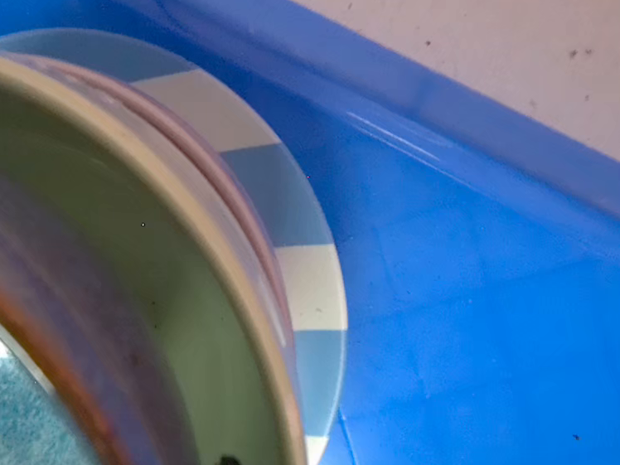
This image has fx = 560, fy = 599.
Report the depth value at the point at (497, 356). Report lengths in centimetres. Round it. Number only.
25

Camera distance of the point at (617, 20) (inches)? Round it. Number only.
9

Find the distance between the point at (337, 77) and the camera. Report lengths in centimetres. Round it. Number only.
14

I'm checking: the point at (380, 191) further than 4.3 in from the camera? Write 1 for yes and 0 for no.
1

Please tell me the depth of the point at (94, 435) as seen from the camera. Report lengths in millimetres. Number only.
64

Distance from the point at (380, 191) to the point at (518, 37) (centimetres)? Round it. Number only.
8

